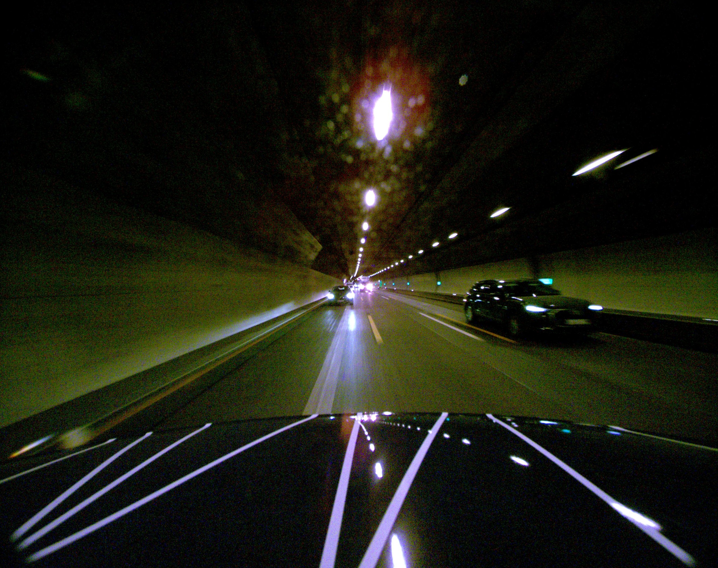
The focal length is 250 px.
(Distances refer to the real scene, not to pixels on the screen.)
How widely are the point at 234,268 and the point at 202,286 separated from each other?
6.14 feet

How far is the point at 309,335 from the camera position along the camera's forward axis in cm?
852

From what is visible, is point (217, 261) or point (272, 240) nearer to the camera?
point (217, 261)

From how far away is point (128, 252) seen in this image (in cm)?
460

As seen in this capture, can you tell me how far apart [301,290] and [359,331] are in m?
10.7

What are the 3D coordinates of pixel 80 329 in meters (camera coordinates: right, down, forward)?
(-4.15, 0.63, 3.74)

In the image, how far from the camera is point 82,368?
11.9 ft

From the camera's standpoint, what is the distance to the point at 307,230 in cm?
1471

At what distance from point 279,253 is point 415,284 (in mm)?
39864

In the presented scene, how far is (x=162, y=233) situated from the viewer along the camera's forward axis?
5.31m

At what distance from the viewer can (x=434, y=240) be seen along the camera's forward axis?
21.4 meters

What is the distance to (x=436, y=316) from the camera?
12.0 m

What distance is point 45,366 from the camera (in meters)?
3.26

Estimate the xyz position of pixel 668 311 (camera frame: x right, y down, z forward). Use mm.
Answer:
(11334, 886, 9271)

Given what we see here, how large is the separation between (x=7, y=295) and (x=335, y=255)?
26.8 metres

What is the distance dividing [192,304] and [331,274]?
34677 mm

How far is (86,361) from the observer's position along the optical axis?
12.2 ft

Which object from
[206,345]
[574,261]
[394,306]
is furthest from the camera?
[394,306]

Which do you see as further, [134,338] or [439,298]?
[439,298]

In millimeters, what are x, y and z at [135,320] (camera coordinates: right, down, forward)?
(-4161, 613, 4654)

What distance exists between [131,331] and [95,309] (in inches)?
27.6

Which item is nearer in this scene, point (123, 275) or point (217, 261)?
point (123, 275)

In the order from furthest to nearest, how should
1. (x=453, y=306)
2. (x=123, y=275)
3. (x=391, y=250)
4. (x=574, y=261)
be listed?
(x=391, y=250)
(x=574, y=261)
(x=453, y=306)
(x=123, y=275)
